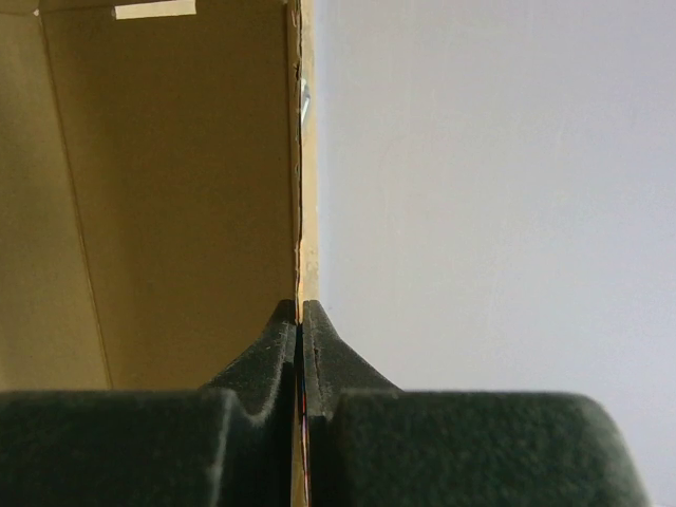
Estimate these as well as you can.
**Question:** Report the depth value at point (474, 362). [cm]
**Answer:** 66.8cm

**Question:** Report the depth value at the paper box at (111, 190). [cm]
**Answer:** 17.6cm

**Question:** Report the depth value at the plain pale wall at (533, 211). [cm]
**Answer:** 57.7cm

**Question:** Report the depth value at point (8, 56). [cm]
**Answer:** 14.6cm

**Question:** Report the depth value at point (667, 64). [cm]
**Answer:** 49.7cm

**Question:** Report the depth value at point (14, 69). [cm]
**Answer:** 14.8cm

